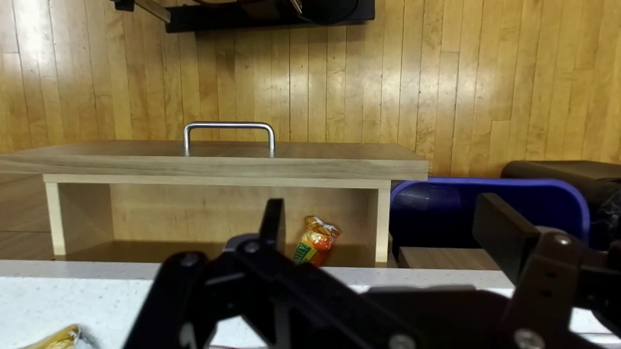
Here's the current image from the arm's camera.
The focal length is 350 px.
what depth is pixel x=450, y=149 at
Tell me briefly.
I'd estimate 113.8 cm.

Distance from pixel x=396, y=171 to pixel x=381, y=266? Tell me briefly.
Best guess: 10.7 cm.

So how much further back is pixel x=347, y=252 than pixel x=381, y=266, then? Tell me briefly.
Approximately 9.5 cm.

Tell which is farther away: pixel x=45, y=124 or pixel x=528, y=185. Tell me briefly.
It would be pixel x=45, y=124.

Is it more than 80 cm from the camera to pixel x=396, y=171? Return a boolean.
false

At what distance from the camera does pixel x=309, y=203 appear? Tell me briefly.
Close to 46.4 cm.

